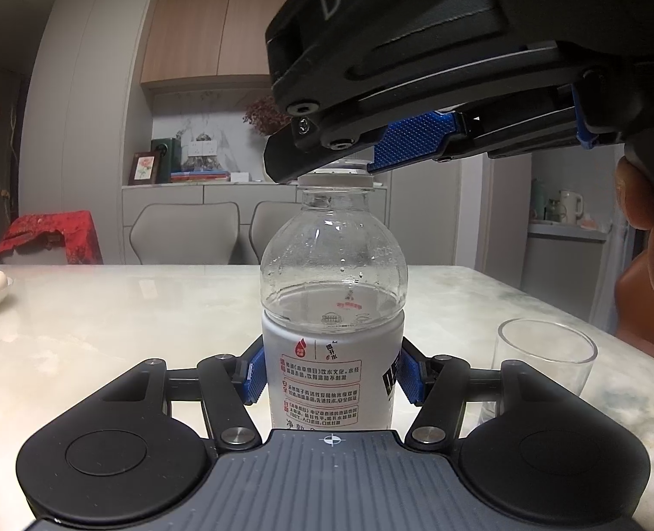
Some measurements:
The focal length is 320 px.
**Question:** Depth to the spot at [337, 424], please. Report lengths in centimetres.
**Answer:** 11.0 cm.

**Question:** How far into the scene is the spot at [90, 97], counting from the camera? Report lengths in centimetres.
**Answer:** 110.3 cm.

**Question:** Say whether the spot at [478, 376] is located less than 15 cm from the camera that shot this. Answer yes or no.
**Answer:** Yes.

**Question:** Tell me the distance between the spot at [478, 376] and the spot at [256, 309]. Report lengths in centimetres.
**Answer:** 38.5 cm.

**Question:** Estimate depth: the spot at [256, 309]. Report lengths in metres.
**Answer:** 0.446 m.

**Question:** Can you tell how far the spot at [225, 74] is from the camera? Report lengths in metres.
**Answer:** 1.297 m.

